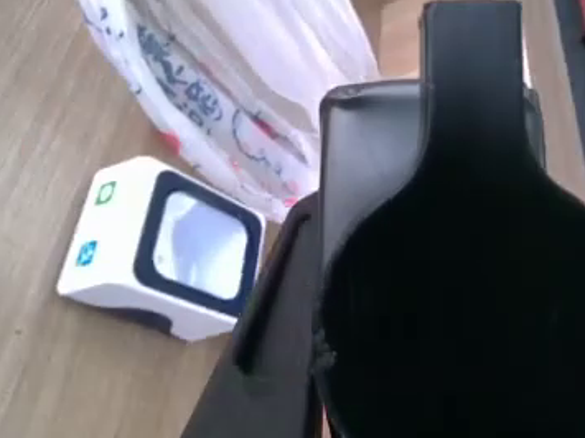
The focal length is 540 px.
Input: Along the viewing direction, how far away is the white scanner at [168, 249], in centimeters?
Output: About 36.6 cm.
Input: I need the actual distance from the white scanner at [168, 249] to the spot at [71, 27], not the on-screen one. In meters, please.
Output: About 0.192 m.
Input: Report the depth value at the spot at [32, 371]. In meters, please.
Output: About 0.341 m.
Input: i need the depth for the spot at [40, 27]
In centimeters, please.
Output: About 40.8 cm.
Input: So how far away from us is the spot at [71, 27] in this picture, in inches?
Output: About 16.8 in.
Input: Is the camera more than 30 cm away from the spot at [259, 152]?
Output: Yep.
